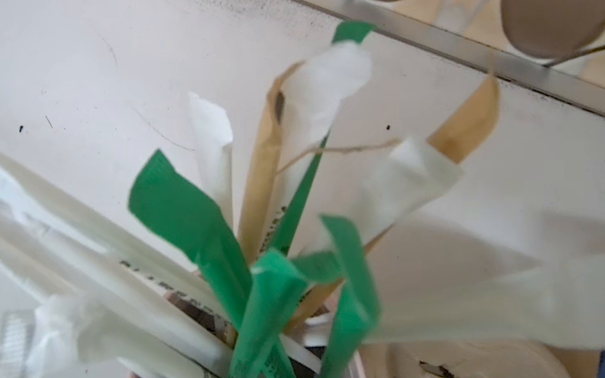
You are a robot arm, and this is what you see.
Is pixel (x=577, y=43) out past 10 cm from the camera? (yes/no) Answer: Yes
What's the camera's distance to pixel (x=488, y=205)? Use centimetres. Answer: 32.0 cm
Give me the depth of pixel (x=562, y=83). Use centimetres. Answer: 35.7 cm
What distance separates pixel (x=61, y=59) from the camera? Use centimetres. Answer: 32.5 cm
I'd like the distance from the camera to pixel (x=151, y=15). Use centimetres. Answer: 34.5 cm
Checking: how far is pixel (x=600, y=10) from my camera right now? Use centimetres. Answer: 31.3 cm
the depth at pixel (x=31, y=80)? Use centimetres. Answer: 31.8 cm
